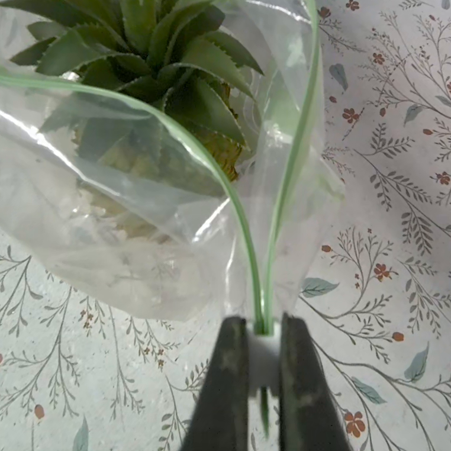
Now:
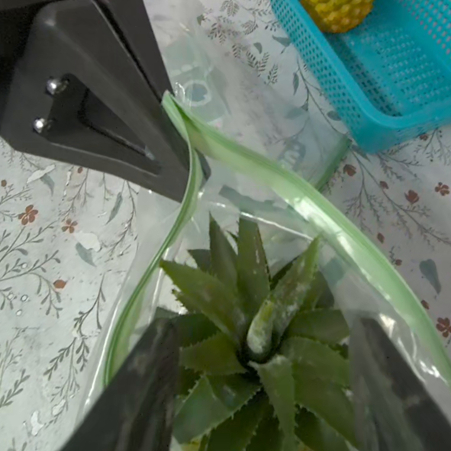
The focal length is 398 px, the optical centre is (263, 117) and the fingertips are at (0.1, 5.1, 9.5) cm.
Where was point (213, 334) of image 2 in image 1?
out of view
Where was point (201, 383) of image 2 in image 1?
[70, 33]
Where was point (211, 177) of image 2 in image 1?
out of view
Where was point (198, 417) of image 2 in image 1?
[66, 58]
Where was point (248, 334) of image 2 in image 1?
out of view
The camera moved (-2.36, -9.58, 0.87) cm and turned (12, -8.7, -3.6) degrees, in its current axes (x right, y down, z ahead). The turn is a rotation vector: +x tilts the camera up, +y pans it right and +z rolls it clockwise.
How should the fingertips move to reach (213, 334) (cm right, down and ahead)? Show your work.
Same point in image 1: out of view, so can't triangulate
Estimated depth ≈ 16.1 cm
Right of the camera ≈ -2.1 cm
Down from the camera ≈ 8.2 cm
Offset = (right, down, depth) − fingertips = (-2.1, 8.2, 16.1) − (0.1, 5.1, 9.5) = (-2.2, 3.1, 6.6) cm
Would the fingertips close on that exact spot? no
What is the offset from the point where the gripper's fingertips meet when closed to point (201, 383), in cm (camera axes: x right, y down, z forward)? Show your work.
Same point in image 1: (70, 33)
Lens distortion: small, but non-square pixels can throw off triangulation
Estimated depth ≈ 15.2 cm
Right of the camera ≈ -2.4 cm
Down from the camera ≈ 9.5 cm
Offset = (right, down, depth) − fingertips = (-2.4, 9.5, 15.2) − (0.1, 5.1, 9.5) = (-2.5, 4.4, 5.7) cm
Would the fingertips close on that exact spot? no
